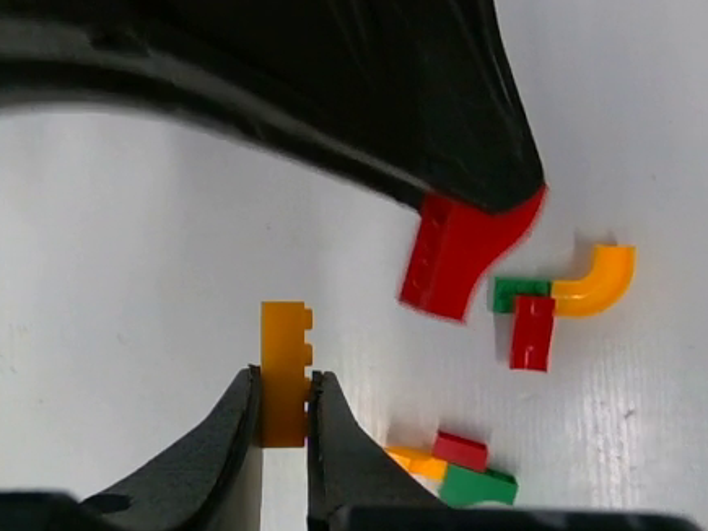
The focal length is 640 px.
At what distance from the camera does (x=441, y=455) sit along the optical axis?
282 mm

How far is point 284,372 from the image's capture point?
13.9 centimetres

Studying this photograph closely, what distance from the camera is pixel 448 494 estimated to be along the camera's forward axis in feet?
0.916

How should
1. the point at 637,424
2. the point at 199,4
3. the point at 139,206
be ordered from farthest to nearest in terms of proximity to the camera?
1. the point at 139,206
2. the point at 637,424
3. the point at 199,4

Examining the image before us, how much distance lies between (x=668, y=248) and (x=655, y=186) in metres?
0.028

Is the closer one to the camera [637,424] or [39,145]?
[637,424]

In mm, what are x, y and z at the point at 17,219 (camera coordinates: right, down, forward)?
(-182, -25, 335)

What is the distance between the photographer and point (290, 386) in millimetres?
139

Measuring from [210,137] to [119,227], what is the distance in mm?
67

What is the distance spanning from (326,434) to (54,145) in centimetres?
29.5

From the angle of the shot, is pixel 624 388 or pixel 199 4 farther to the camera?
pixel 624 388

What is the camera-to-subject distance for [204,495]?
0.244ft

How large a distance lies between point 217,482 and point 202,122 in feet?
0.246

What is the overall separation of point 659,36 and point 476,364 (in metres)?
0.167

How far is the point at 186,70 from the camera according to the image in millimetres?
100

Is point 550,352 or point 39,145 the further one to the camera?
point 39,145

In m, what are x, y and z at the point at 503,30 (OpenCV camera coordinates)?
(0.069, -0.108, 0.305)

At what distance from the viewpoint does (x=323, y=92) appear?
11.0 cm

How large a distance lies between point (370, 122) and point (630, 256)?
0.647 ft

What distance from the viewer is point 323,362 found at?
30.7cm

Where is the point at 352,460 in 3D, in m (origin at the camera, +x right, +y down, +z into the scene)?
(0.000, 0.028, 0.090)

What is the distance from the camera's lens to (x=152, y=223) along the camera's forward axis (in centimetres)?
32.4

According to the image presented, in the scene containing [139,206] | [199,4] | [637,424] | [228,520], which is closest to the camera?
[228,520]
